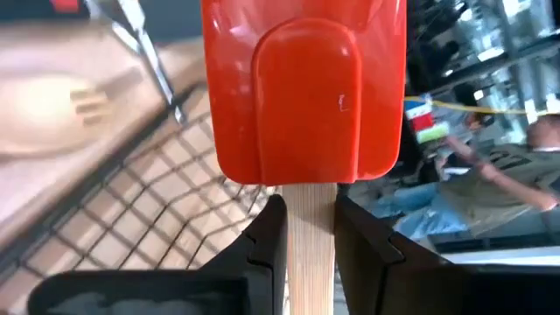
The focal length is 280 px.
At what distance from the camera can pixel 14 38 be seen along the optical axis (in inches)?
8.67

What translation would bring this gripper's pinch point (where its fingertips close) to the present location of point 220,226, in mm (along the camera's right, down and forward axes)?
(-87, 63, 225)

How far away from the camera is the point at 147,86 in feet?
1.00

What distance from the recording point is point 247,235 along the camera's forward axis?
0.07 meters

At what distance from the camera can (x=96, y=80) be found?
0.26 m

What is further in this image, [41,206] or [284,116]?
[41,206]

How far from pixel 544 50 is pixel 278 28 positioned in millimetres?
3834

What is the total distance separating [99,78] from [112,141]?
6.3 centimetres

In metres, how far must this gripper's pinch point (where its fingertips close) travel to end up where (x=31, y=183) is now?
0.22

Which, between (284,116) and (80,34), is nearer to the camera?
(284,116)

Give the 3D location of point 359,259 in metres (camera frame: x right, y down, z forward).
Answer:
(0.019, 0.026, 0.073)

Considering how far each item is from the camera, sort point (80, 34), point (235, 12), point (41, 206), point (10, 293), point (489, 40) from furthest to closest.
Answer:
point (489, 40)
point (80, 34)
point (41, 206)
point (10, 293)
point (235, 12)

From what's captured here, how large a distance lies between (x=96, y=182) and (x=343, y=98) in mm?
241

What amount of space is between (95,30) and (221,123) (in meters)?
0.28

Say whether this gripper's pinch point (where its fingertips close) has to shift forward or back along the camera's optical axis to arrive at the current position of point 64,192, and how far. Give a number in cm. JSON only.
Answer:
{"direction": "forward", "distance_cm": 11.0}

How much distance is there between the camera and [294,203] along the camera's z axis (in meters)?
0.10

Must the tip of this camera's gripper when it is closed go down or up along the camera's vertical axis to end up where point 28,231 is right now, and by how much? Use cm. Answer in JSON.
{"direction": "down", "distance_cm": 3.4}

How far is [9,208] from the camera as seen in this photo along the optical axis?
191 mm

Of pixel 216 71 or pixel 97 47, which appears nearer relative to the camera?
pixel 216 71

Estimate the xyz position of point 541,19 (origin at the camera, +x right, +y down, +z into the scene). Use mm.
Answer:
(2499, -1347, 2747)

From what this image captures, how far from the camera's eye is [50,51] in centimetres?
23.8

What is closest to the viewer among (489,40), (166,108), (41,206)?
(41,206)

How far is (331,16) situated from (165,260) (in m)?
0.27

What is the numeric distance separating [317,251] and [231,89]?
2.52 inches

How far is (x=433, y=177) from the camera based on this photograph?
254.1cm

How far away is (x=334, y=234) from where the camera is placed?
0.10 metres

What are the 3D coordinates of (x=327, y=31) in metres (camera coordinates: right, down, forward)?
(0.011, -0.033, 0.075)
